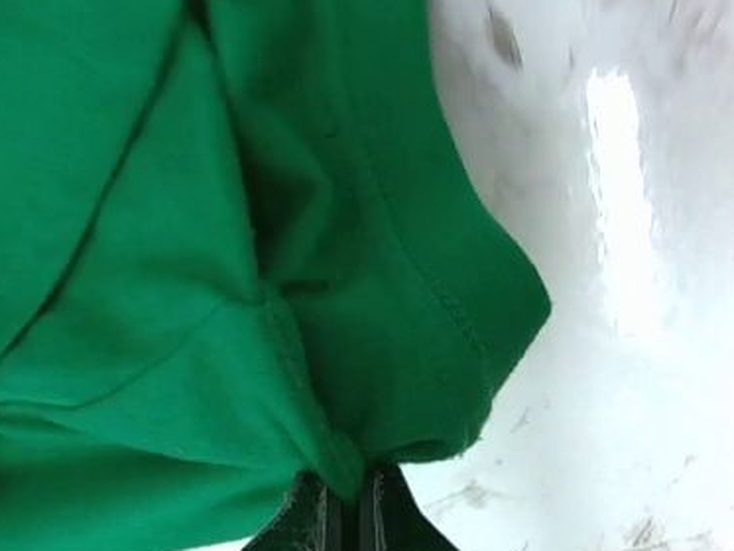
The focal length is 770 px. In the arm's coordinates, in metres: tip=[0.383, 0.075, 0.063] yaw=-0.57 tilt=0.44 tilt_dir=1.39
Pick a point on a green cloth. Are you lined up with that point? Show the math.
Green cloth: at (117, 235)
Going straight down, the gripper lands at: (368, 424)
Gap right in the image ≈ -0.065 m
Gap up in the image ≈ 0.031 m
Image right, in the arm's axes = (cos(yaw), sin(yaw)) = (cos(-0.57), sin(-0.57)) = (0.842, -0.540)
Image up, in the arm's axes = (-sin(yaw), cos(yaw)) = (0.540, 0.842)
Move = gap right * image right + gap up * image up = -0.065 * (0.842, -0.540) + 0.031 * (0.540, 0.842) = (-0.038, 0.061) m
New position = tip + move = (0.383, 0.075) + (-0.038, 0.061) = (0.345, 0.136) m
Distance to move = sqrt((-0.038)^2 + 0.061^2) = 0.072 m
Lined up (within 0.02 m)? 0.072 >= 0.02, so no
